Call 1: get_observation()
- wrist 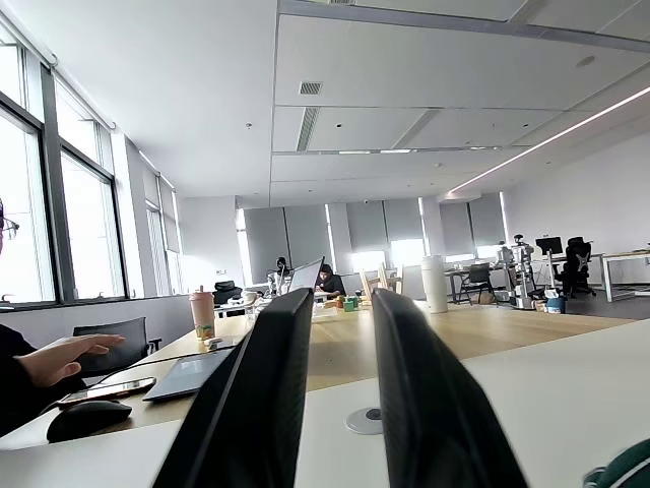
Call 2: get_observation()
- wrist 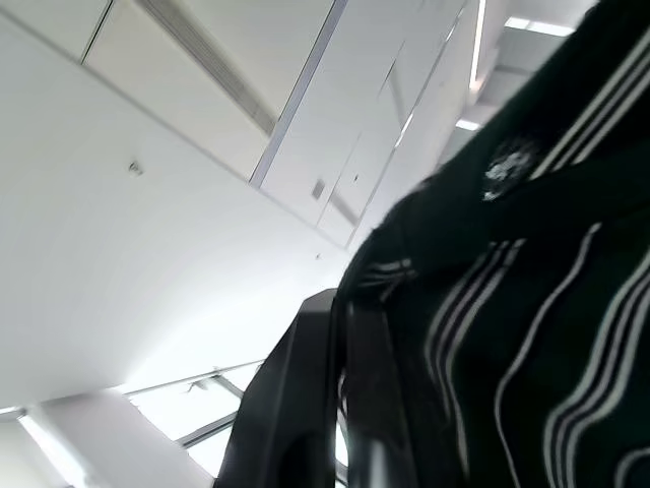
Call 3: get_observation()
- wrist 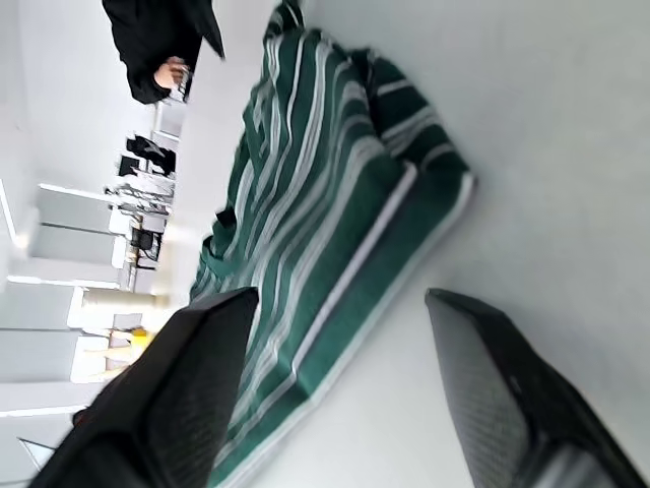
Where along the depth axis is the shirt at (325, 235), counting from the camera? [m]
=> 0.133
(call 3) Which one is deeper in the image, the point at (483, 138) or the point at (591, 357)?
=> point at (483, 138)
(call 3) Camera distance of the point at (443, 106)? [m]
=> 0.112
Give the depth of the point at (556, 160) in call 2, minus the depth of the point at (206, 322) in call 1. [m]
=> -0.891
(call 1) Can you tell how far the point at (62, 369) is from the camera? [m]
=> 0.546
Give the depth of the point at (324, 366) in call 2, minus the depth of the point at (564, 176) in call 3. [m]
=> -0.023
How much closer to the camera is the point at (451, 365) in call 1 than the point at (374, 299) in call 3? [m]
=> 0.052
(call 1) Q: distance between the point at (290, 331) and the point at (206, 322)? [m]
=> 0.983
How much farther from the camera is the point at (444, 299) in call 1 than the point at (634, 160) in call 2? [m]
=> 0.944
